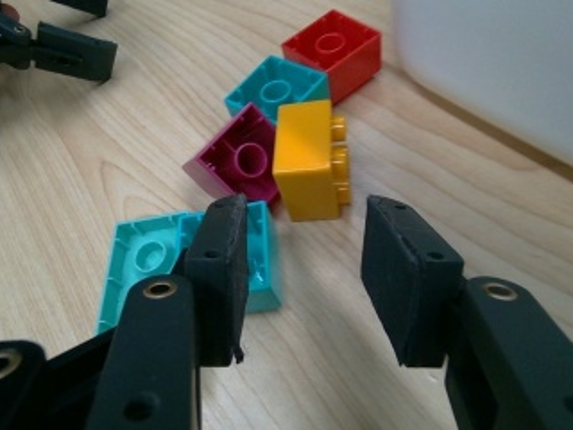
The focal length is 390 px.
Q: Please give distance of the surface at <534, 199> from the lighter turquoise flat block @ <151, 260>. (Unit: cm) Reply in plain English.
A: Around 13.9 cm.
Q: Can you tell if the lighter turquoise flat block @ <151, 260> is closer to the camera than the surface at <351, 79>?
A: yes
Q: Distance between the surface at <79, 382> and the surface at <221, 387> please
(Unit: cm) Reply in plain English.
A: It comes to 7.1 cm.
Q: what depth is the surface at <534, 199> at
(Unit: cm) Reply in plain English.
A: Around 13.6 cm.
Q: Could you work out the distance between the surface at <119, 257> and the surface at <407, 235> in cm? Reply in plain English.
A: Roughly 11.2 cm.
Q: Estimate the camera's range to the surface at <79, 382>. (Unit: cm) Reply in plain English.
A: It's about 6.2 cm away.
Q: How far off is the surface at <432, 400> from whoever took this picture in cm? Reply in plain English.
A: Looks like 11.2 cm.
